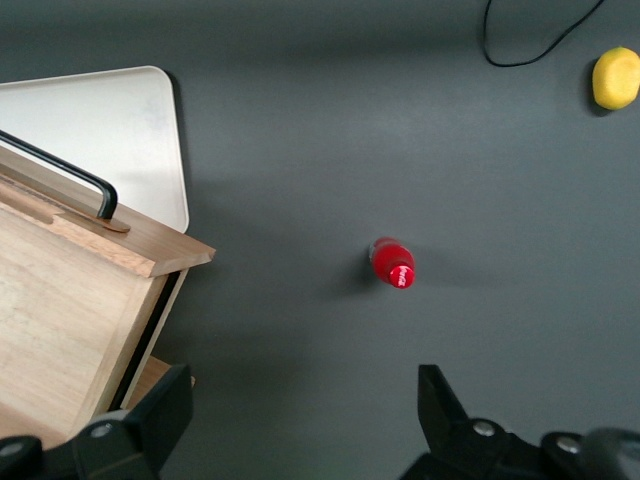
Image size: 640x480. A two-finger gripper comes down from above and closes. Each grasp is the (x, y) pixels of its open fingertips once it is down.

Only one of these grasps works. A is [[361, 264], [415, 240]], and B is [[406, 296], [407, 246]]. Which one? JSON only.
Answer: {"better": "B", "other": "slips"}

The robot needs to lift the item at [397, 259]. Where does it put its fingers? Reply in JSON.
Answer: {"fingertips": [[372, 285], [424, 257]]}

